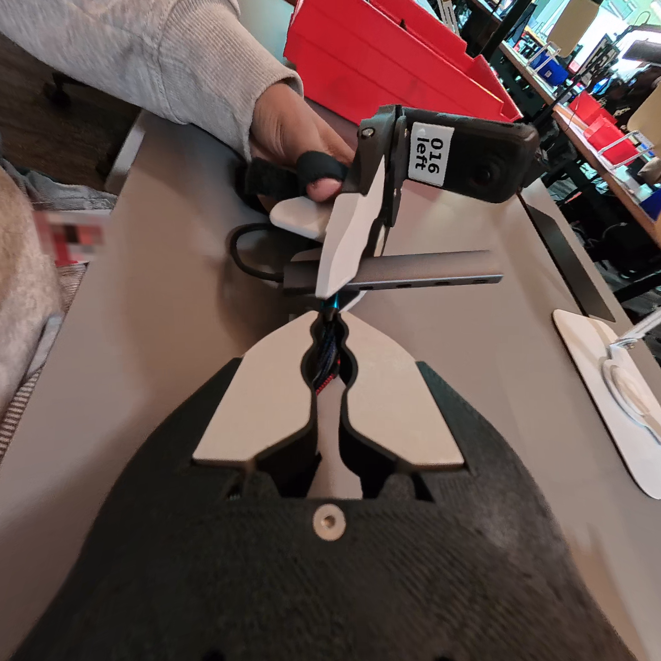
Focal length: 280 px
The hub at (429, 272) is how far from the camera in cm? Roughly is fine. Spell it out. Fifteen centimetres
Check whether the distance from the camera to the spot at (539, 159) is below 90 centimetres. Yes
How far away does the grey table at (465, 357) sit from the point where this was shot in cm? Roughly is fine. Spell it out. Twenty-six centimetres
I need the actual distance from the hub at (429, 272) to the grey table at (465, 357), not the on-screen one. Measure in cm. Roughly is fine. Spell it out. Fifteen centimetres
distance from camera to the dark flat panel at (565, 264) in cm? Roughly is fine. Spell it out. Forty-nine centimetres
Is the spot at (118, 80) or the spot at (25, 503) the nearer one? The spot at (25, 503)
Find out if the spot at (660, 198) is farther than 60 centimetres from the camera Yes
